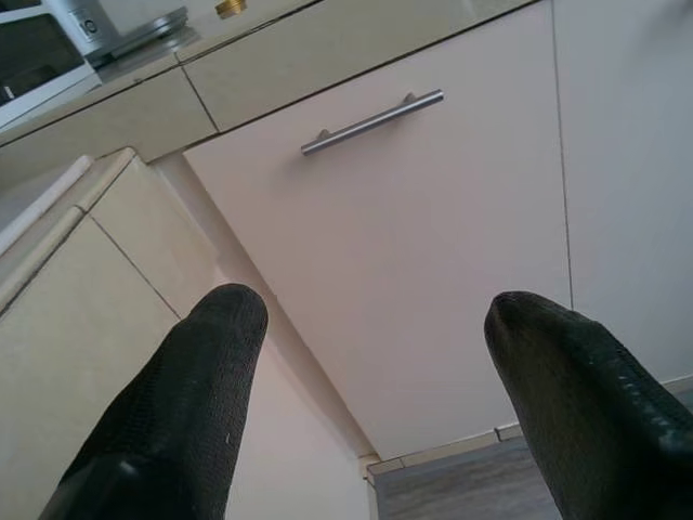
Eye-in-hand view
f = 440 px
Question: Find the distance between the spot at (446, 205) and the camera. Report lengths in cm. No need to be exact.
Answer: It's 53 centimeters away.

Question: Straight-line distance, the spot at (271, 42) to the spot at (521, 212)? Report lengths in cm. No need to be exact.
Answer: Estimated: 35 centimeters.

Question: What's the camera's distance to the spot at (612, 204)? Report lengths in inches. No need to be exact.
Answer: Roughly 22 inches from the viewpoint.

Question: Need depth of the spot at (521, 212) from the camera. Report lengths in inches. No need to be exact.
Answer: About 22 inches.

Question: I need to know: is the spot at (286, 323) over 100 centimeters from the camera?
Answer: no

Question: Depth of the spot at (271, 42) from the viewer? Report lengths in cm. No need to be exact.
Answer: It's about 40 centimeters away.

